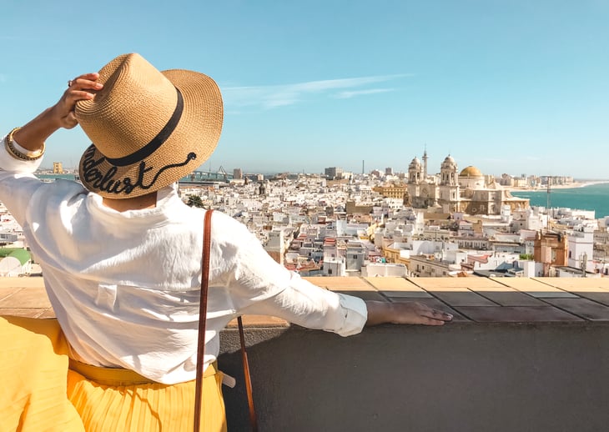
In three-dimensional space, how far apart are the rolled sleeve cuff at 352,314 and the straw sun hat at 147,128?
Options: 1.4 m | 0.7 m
0.7 m

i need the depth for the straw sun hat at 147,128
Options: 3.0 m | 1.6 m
1.6 m

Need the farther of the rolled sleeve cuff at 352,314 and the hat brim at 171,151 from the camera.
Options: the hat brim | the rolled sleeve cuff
the rolled sleeve cuff

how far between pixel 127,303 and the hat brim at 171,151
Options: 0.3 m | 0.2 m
0.3 m

